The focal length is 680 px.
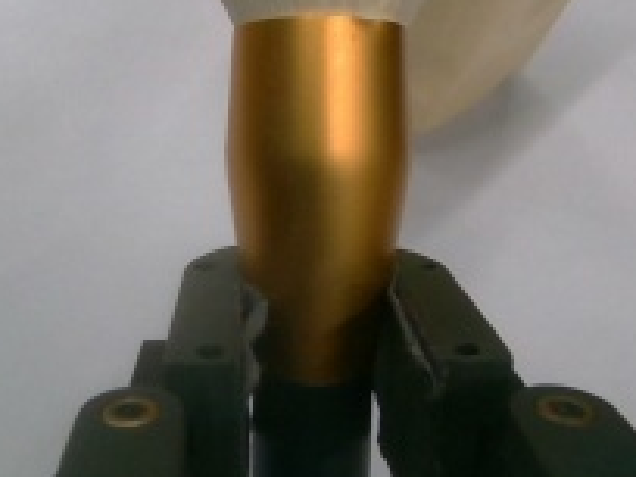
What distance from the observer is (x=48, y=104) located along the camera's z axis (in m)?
0.215

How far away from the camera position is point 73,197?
19.9cm

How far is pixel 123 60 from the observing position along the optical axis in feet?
0.761

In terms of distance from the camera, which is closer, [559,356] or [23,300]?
[23,300]

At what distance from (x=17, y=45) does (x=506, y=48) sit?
0.162 meters

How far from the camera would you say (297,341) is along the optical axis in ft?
0.258

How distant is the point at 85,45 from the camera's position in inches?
9.13

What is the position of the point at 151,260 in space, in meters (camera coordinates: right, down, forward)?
(-0.049, 0.006, 0.193)

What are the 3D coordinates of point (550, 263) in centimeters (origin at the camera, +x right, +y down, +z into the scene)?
(7.3, 0.8, 22.3)

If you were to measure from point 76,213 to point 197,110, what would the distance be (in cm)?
5.6

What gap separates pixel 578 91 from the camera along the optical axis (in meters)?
0.270

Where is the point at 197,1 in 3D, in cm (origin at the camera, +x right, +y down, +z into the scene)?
(-4.6, -8.9, 25.5)

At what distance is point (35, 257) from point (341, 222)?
138mm

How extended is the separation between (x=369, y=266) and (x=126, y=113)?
6.40 inches

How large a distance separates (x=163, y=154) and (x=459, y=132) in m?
0.104

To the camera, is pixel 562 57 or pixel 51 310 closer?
pixel 51 310

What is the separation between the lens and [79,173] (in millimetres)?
204

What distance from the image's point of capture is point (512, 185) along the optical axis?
0.780 feet

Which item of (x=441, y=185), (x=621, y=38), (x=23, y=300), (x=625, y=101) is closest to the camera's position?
(x=23, y=300)

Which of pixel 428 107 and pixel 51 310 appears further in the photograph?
pixel 428 107

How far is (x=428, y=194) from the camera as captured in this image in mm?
228

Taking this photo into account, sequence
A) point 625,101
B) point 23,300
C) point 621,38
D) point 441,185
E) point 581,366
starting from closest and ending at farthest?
point 23,300 < point 581,366 < point 441,185 < point 625,101 < point 621,38
